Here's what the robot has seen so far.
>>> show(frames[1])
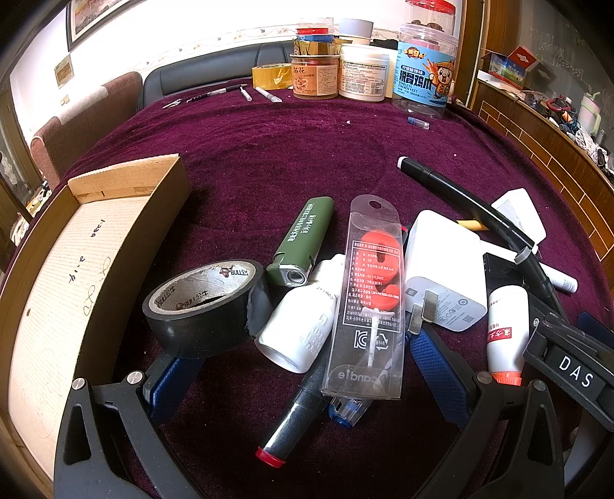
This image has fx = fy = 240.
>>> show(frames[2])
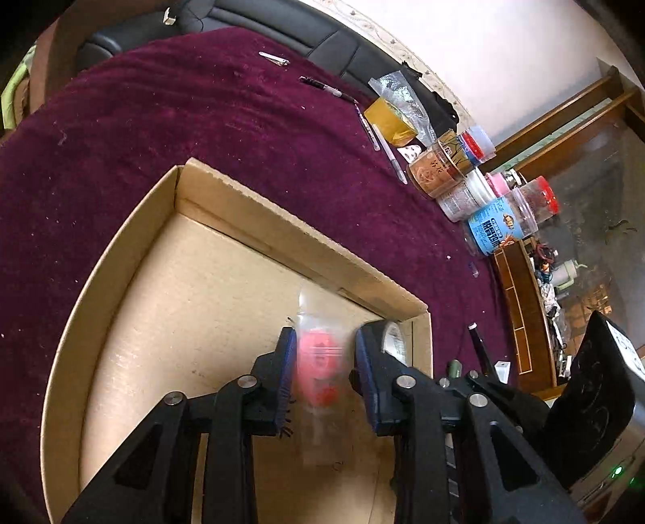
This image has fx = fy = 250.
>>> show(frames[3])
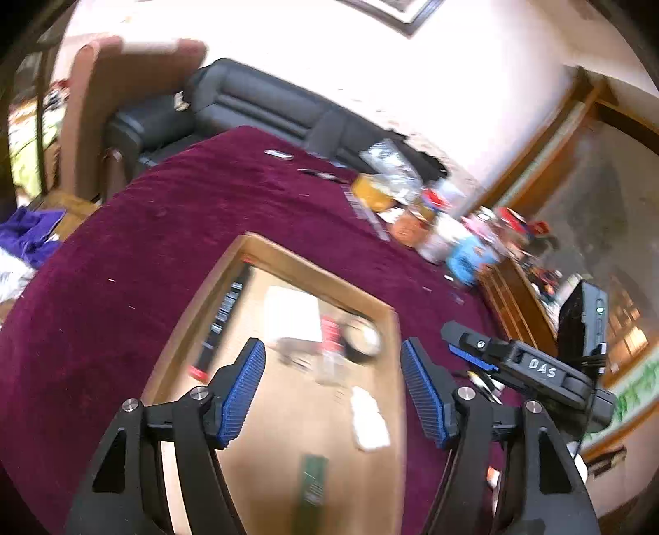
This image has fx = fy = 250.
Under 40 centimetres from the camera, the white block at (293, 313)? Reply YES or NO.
YES

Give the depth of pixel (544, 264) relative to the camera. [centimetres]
~110 centimetres

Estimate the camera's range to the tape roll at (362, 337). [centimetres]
~30 centimetres

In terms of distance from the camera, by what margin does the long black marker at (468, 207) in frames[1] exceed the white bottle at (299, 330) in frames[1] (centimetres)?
~6 centimetres

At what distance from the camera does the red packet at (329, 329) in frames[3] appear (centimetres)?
~27 centimetres

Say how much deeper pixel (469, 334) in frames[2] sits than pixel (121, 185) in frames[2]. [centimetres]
~20 centimetres

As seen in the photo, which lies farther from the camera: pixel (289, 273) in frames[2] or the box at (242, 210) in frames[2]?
pixel (289, 273) in frames[2]

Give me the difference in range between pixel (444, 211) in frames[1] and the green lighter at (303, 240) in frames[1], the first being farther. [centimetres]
~5 centimetres

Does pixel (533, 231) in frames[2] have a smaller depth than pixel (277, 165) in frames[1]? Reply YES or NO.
NO

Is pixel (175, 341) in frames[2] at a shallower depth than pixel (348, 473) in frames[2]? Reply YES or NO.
YES

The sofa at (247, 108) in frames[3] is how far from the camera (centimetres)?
~110 centimetres

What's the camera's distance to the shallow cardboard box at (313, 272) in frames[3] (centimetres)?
~28 centimetres

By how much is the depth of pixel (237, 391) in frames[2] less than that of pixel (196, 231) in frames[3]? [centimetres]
19 centimetres

